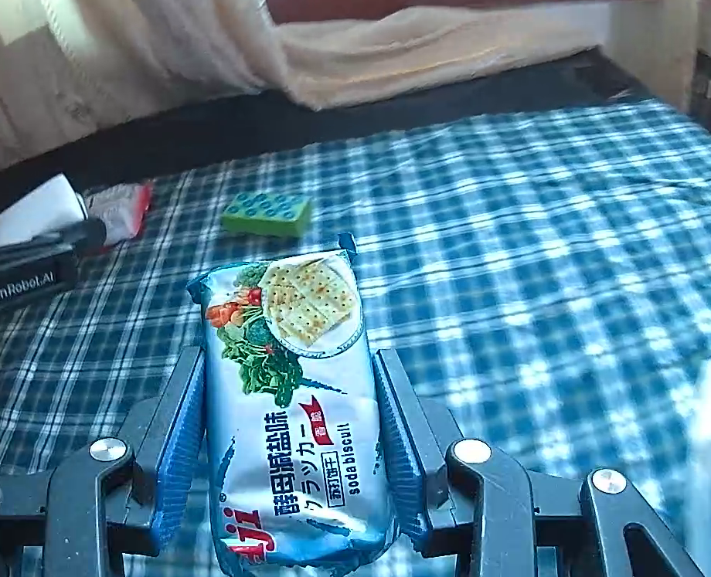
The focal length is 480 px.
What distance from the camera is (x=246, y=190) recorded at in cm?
37.0

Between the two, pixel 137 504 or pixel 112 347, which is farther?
pixel 112 347

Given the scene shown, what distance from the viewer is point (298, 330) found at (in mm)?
113

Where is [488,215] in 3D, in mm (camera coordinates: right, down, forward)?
(89, -46, 305)

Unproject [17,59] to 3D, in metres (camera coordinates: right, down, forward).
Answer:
(-0.384, -0.259, 0.398)

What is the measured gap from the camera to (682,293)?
235mm

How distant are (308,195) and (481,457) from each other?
29.6 cm

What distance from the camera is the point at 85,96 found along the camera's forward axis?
0.45 m

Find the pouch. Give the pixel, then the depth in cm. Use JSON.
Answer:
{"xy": [124, 207], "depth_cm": 33.9}

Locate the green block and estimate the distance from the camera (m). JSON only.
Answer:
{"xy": [267, 215], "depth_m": 0.318}

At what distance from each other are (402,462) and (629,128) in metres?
0.40

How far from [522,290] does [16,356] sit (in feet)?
1.09

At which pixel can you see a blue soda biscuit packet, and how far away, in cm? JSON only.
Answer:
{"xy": [294, 408], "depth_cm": 10.1}

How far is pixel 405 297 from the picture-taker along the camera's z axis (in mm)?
268

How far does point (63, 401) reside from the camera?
244 millimetres

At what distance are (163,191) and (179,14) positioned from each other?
0.16 meters

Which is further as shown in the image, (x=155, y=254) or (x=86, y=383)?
(x=155, y=254)

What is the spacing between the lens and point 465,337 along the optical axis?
24.5 cm

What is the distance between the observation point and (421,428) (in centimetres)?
9.0

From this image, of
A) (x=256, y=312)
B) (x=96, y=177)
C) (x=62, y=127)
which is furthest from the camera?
(x=62, y=127)
